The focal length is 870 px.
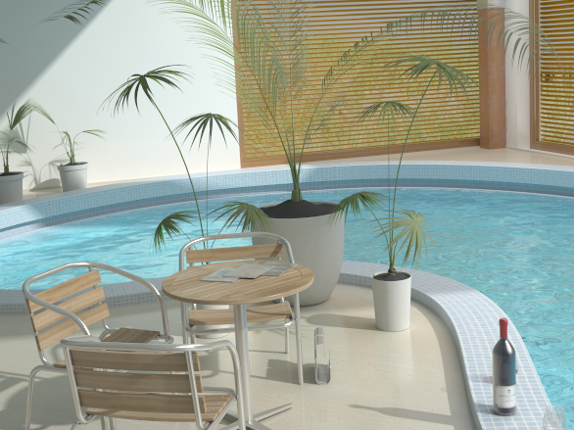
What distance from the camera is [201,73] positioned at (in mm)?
12447

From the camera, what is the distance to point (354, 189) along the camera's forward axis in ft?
40.1

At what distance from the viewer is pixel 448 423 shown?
4.07m

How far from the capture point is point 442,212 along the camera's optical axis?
406 inches

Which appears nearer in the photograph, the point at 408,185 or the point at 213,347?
the point at 213,347

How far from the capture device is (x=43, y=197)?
10800 millimetres

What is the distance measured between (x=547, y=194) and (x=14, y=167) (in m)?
7.09

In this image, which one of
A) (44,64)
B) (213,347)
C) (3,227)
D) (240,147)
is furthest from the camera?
(240,147)

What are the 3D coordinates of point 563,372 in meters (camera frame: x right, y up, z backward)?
(1.67, -0.95, -5.28)

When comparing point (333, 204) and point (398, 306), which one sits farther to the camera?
point (333, 204)

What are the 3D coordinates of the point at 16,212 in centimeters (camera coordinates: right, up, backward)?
(-318, 4, -1019)

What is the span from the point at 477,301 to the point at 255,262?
1945 millimetres

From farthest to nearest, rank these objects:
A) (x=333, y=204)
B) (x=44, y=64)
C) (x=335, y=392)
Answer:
(x=44, y=64), (x=333, y=204), (x=335, y=392)

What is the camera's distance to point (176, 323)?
227 inches

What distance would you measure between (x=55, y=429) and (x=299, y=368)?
1263 mm

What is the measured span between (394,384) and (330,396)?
0.36 meters

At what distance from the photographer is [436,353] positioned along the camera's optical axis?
16.3ft

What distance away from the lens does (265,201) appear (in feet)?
38.2

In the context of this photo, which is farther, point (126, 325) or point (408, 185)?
point (408, 185)

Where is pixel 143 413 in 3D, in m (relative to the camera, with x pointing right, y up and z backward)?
(-0.57, -0.79, -3.48)

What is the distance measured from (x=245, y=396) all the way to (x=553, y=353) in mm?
2422

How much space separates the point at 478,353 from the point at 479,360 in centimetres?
12

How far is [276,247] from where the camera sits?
489cm
